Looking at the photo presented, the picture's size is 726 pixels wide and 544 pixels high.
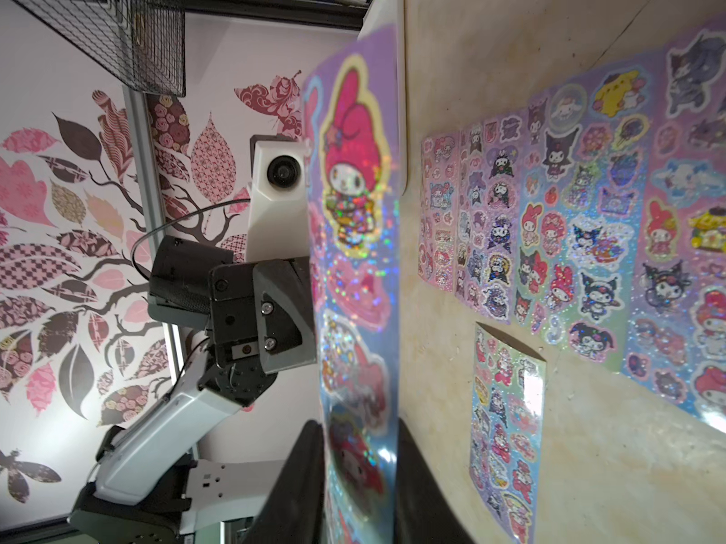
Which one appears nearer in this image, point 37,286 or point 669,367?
point 669,367

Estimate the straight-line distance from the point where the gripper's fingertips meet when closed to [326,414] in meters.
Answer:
0.01

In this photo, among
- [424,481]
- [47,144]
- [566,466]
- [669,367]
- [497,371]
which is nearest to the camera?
[424,481]

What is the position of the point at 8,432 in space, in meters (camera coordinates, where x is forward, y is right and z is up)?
(0.619, -0.739, -0.313)

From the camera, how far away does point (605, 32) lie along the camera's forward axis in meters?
0.18

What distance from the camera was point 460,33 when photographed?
306mm

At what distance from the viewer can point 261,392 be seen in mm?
304

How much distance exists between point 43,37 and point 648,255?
869 mm

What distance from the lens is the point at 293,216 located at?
8.05 inches

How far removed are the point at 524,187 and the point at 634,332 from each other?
0.12 meters

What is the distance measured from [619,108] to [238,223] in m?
0.65

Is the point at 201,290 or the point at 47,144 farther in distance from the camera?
the point at 47,144

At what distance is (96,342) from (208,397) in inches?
20.84

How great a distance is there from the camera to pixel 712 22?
0.14 metres

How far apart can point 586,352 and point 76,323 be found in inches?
33.20

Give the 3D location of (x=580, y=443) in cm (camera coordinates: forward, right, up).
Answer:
(22.0, 15.0, -11.0)

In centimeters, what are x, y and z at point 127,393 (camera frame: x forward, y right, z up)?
(67.2, -52.8, -25.2)

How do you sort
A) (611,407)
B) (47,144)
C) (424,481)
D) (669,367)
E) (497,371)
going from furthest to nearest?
(47,144) > (497,371) > (611,407) > (669,367) > (424,481)

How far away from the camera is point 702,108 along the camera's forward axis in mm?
141

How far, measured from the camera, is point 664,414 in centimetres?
17.1

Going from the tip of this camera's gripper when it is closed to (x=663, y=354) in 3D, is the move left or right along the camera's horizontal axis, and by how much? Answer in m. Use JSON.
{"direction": "right", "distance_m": 0.159}

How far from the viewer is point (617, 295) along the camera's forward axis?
18.6cm

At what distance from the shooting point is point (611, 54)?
0.18 metres

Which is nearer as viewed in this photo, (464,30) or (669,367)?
(669,367)

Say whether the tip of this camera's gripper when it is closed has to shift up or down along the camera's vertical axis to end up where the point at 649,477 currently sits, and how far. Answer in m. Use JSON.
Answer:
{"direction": "down", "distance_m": 0.060}

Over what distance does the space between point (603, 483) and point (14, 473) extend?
1.04 metres

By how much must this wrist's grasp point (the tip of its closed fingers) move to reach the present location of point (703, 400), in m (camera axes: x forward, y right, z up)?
(0.054, 0.163, -0.009)
